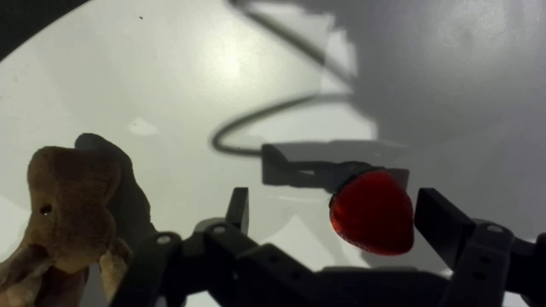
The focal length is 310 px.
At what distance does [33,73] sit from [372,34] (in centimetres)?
21.2

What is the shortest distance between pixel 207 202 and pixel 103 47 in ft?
0.384

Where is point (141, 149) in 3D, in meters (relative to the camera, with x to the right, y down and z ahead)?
(-0.090, -0.004, 0.211)

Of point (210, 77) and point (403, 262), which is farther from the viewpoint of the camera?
point (403, 262)

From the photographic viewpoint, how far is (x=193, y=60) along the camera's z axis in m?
0.186

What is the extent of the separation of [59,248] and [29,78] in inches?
4.47

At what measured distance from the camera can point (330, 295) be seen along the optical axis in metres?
0.075

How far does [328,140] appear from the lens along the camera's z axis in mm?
192

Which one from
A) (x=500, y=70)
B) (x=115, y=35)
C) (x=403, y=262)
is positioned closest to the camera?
(x=500, y=70)

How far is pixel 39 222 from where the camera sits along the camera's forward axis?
0.583ft

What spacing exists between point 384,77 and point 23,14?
218mm

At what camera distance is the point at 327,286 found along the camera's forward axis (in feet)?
0.255

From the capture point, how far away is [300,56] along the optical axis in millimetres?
177

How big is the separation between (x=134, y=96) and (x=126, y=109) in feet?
0.035

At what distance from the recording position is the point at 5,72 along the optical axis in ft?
0.672

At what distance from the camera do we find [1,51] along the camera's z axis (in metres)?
0.200

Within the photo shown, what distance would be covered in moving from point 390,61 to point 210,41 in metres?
0.102

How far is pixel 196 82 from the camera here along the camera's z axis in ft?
0.625

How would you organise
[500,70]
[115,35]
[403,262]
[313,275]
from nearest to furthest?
1. [313,275]
2. [500,70]
3. [115,35]
4. [403,262]

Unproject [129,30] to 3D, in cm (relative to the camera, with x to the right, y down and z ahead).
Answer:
(-8.6, -7.4, 18.5)

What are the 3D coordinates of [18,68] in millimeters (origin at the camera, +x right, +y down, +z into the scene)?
(-165, -57, 203)

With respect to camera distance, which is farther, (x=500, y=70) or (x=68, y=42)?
(x=68, y=42)
